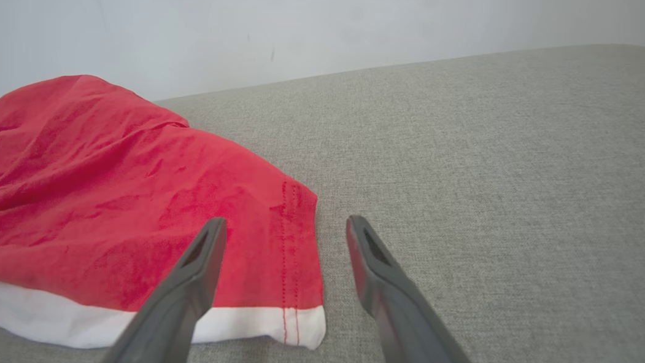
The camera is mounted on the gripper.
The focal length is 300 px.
Is the distance from the camera to point [64, 206] smaller than the distance from the camera to point [560, 114]? Return a boolean.

true

Quick check: how far is point [455, 214] from point [558, 78]?

8.4 inches

What is the Euclidean distance between point [534, 140] and point [64, 206]?

13.1 inches

Is point [12, 179] nearer the camera than point [455, 214], or is it the reverse?

point [455, 214]

Report the depth difference of point [558, 78] with respect to point [534, 140].

3.1 inches

Estimate the camera's range to point [417, 46].

20.9 inches

Taking depth into account, what's the distance between point [417, 46] and point [560, 114]?

13.5 inches

